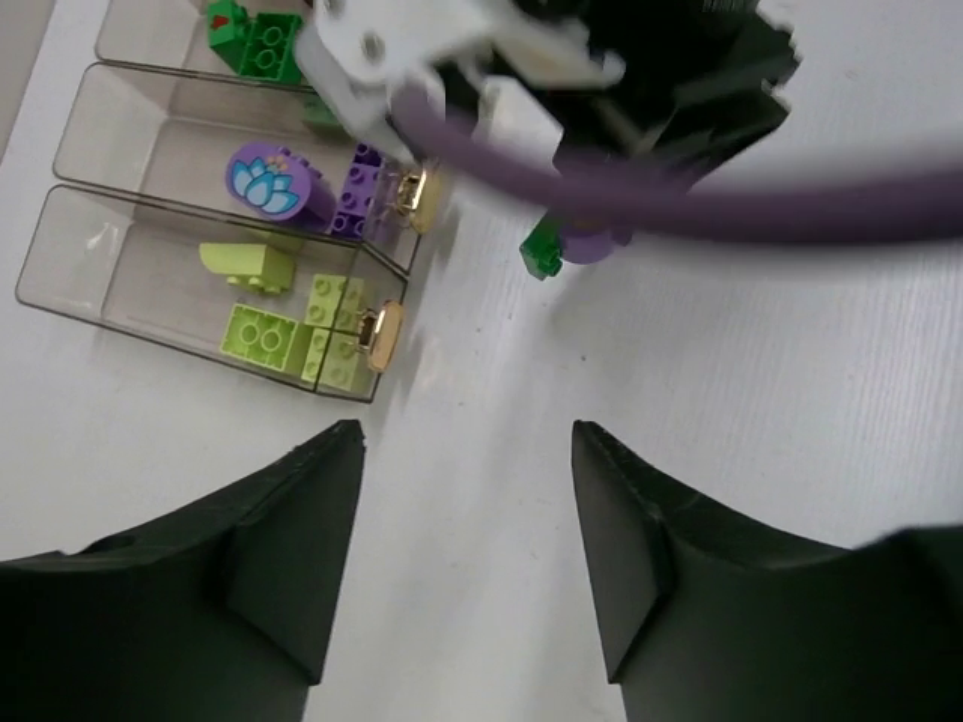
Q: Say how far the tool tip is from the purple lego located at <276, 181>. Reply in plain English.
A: It measures 10.6 in.
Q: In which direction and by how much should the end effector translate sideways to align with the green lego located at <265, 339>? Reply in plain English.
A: For the green lego located at <265, 339>: 5.0 in left.
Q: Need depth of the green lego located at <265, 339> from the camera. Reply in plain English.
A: It's roughly 13.9 in from the lens.
